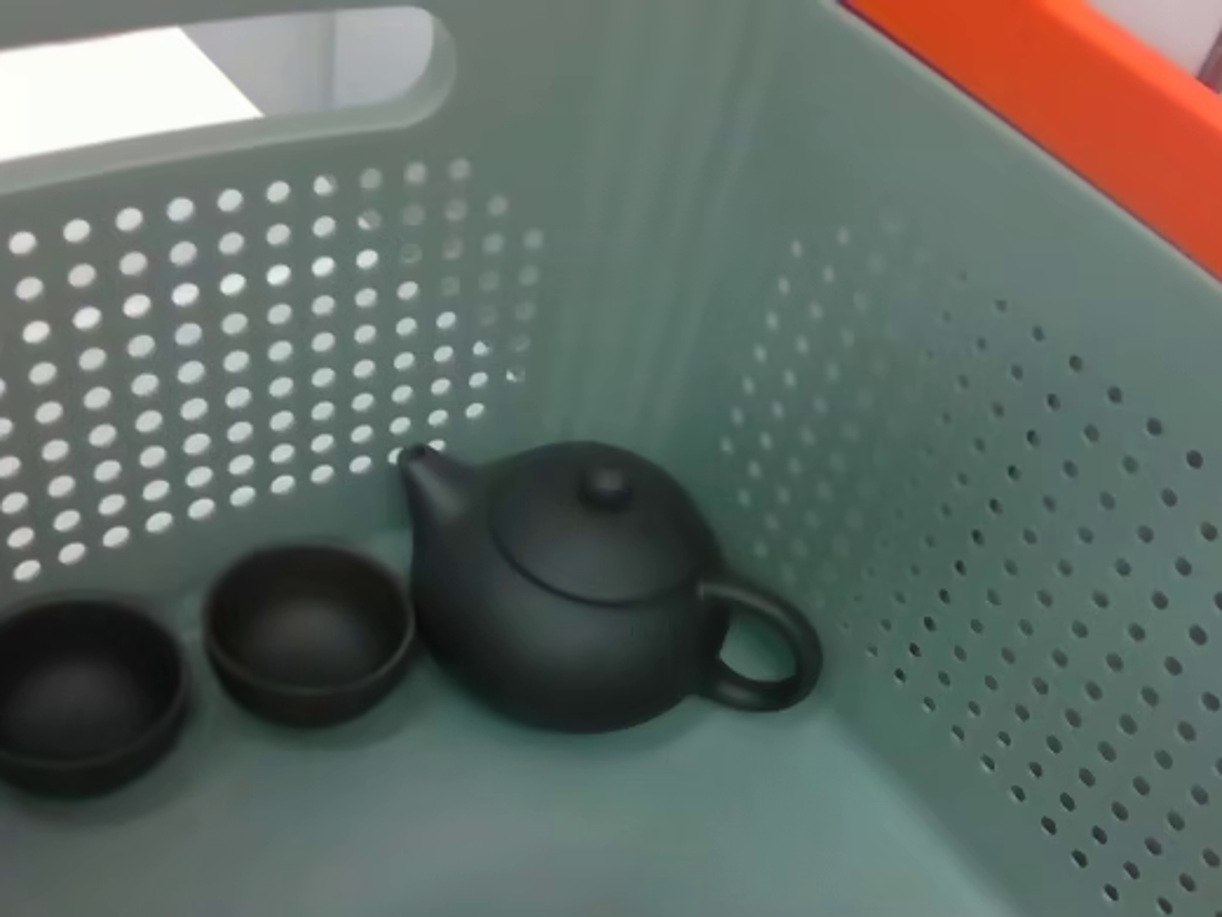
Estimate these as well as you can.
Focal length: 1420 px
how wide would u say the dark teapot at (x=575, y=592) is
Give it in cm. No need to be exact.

about 8 cm

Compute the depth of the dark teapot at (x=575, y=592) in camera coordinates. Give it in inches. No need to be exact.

about 13 in

